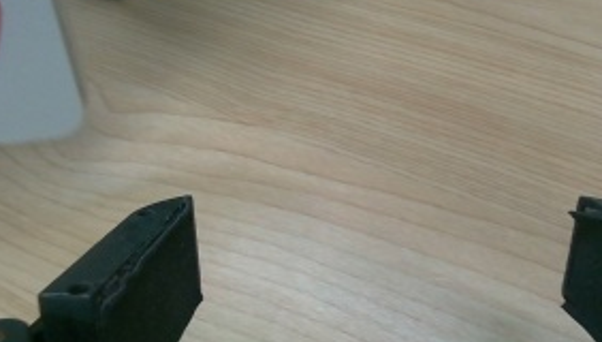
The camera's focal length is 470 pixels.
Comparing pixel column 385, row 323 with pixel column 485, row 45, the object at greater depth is pixel column 485, row 45.
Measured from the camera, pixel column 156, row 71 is 19.6 cm away.
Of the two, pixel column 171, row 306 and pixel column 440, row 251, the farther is pixel column 440, row 251.
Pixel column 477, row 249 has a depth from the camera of 13.2 cm.
